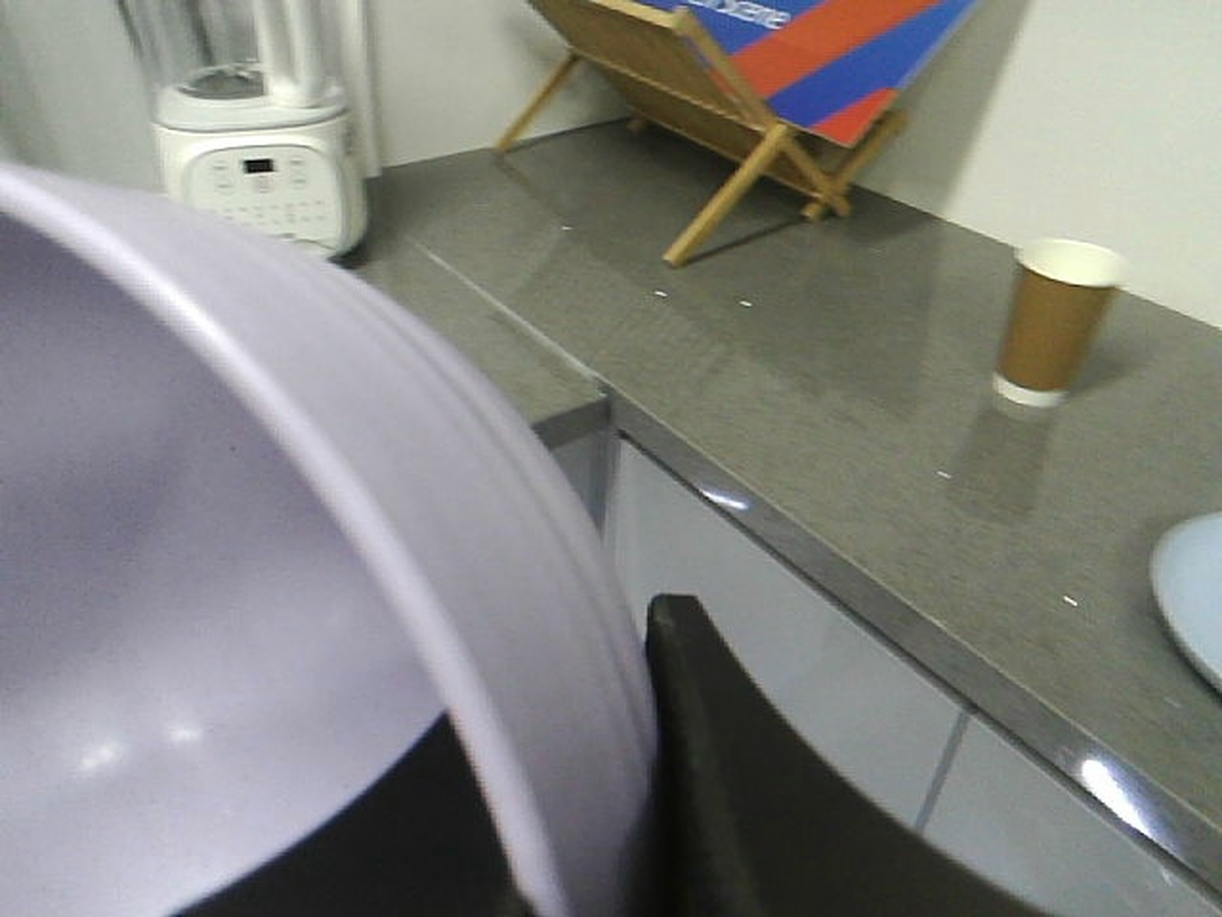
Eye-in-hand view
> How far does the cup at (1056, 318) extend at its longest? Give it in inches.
5.9
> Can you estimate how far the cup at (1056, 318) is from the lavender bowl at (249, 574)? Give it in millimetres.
779
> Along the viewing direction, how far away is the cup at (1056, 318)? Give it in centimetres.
79.9
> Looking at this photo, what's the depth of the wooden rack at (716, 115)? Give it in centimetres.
113.5
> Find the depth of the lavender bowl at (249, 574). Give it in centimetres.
16.1
